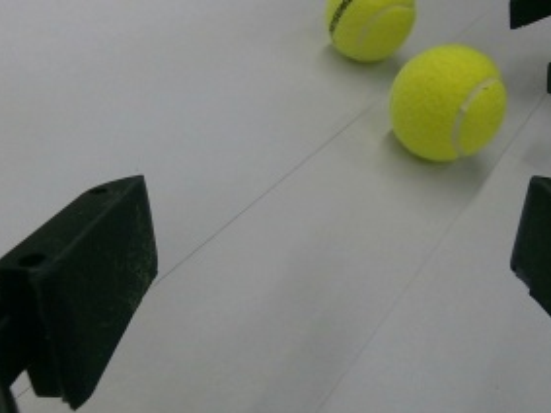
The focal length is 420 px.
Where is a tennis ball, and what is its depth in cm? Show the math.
Pixel: (448, 88)
Endpoints: (390, 103), (505, 103)
Span in pixels = 505 − 390 = 115 px
Real span ≈ 6.3 cm
Depth = focal length × real span / span in pixels = 420 × 6.3 / 115 = 23.0 cm
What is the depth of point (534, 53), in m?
0.38
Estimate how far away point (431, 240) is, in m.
0.23
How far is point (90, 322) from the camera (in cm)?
7.2
